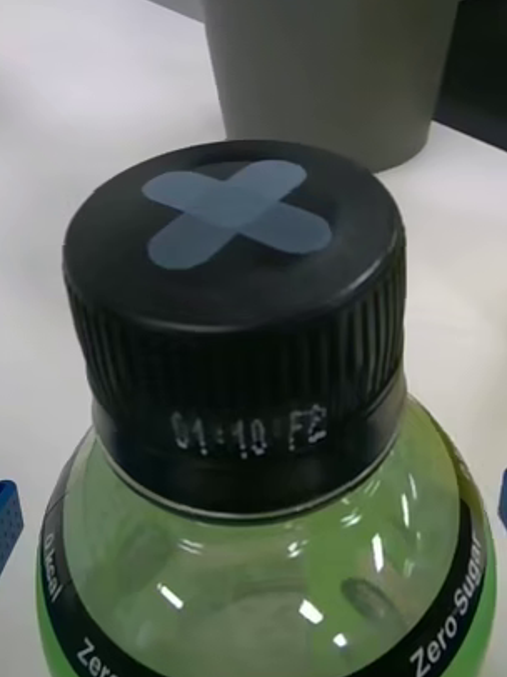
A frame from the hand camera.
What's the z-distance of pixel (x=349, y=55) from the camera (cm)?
38.0 cm from the camera.
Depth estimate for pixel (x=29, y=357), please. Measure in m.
It's roughly 0.340 m from the lens.
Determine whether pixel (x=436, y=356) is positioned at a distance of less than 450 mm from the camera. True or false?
true
